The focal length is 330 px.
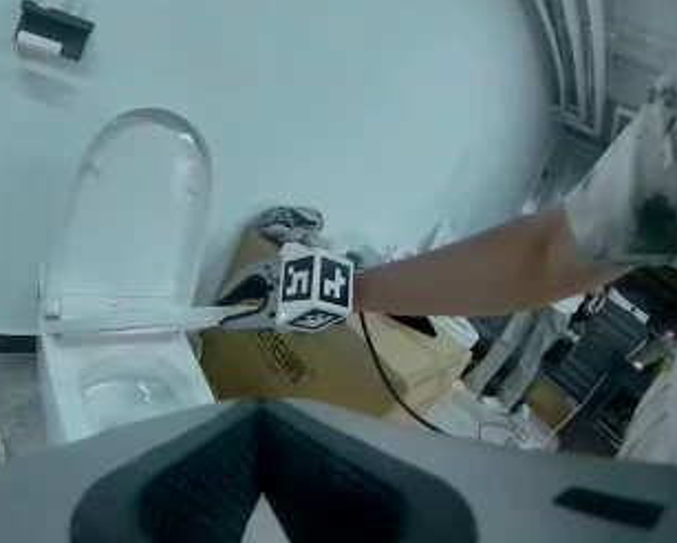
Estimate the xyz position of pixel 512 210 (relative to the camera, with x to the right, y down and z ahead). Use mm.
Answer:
(2164, -694, 3987)

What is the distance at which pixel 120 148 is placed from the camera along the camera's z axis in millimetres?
610

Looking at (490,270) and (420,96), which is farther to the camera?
(420,96)

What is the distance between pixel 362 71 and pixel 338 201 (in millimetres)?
615

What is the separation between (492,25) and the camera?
1759mm

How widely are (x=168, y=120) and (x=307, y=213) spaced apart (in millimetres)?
785

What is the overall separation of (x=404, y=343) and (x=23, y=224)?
49.90 inches

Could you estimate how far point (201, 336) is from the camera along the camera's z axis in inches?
58.01

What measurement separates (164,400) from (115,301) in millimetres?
303

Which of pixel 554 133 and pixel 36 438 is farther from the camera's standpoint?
pixel 554 133

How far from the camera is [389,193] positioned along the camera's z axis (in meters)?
1.88

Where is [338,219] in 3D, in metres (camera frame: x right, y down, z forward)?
(0.004, -0.262, 1.686)

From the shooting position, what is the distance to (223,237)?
1252mm

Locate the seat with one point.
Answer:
[137, 314]

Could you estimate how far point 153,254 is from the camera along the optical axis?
796 mm

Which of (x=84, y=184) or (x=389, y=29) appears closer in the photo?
(x=84, y=184)

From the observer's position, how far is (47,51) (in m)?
0.45

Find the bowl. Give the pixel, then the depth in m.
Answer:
(100, 389), 0.734 m

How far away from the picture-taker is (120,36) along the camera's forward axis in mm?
602
